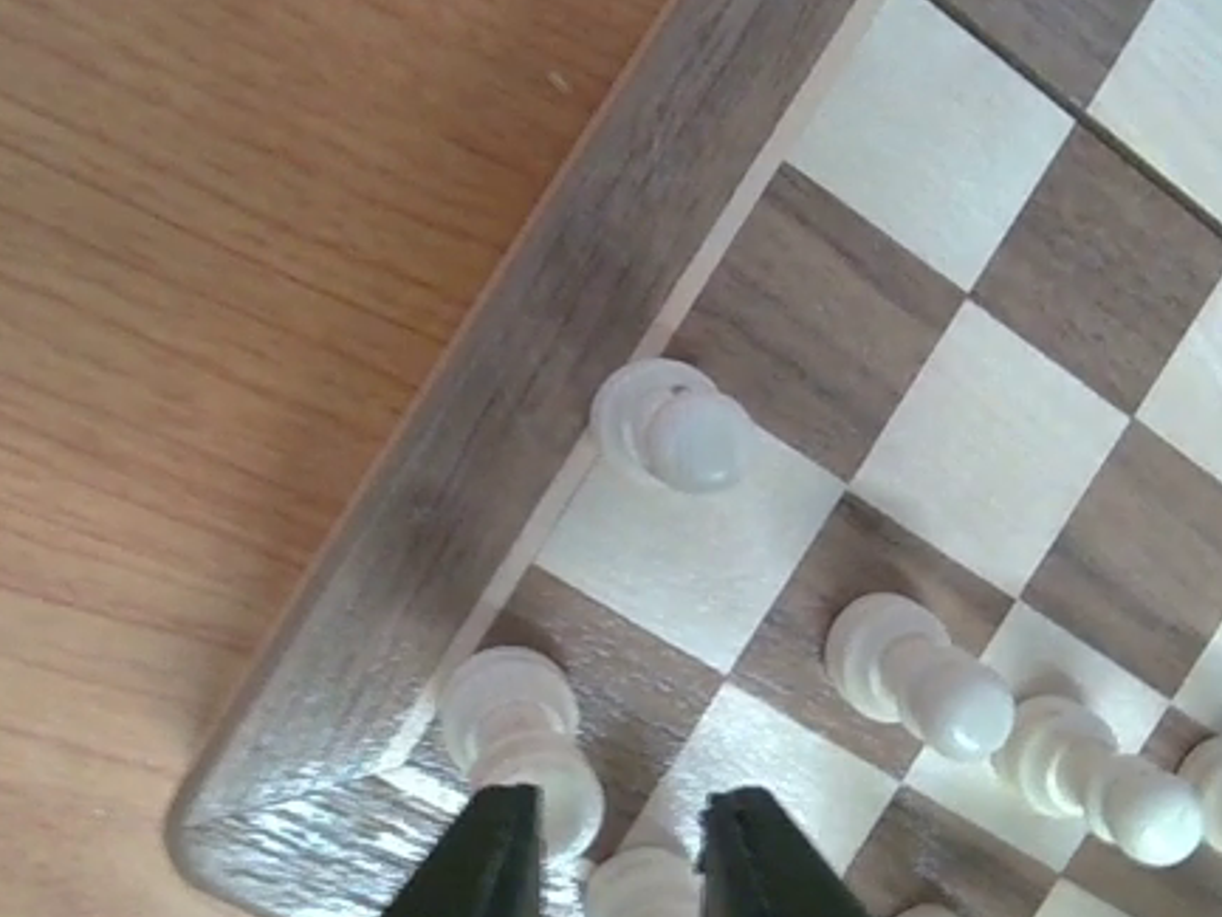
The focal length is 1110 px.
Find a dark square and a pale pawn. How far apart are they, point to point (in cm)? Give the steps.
Dark square: at (817, 323), depth ≈ 14.2 cm
Pale pawn: at (896, 664), depth ≈ 13.5 cm
Gap across the image ≈ 4.3 cm
Depth gap = 14.2 − 13.5 = 0.7 cm
Straight-line distance = √(gap across the image² + depth gap²) = √(4.3² + 0.7²) = 4.4 cm
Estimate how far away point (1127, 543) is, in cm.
15.4
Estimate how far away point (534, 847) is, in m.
0.091
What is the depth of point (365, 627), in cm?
13.6
